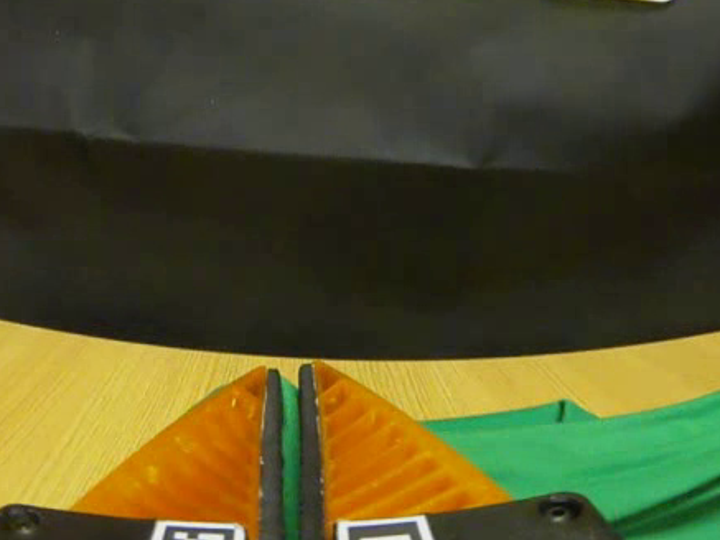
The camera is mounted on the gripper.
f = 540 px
What is the distance between the camera and the spot at (475, 229)? No need to be exact.
Looks like 45 cm.

Distance from the spot at (331, 394) to the spot at (475, 229)? No need to be exact.
My estimate is 33 cm.

dist the spot at (203, 461) to the spot at (331, 318)? No need to be exact.
Close to 35 cm.

Which is the more distant of the spot at (178, 22) and the spot at (597, 109)?
I'd go with the spot at (597, 109).

Which lies at the greater depth: the spot at (111, 152) or the spot at (331, 318)?
The spot at (331, 318) is farther.

Tell me the distance from the camera to the spot at (331, 394). No need to be exact.
The spot at (331, 394) sits about 14 cm away.

Is the separation between the spot at (203, 461) and the camera under 8 cm? (Y/N)
N

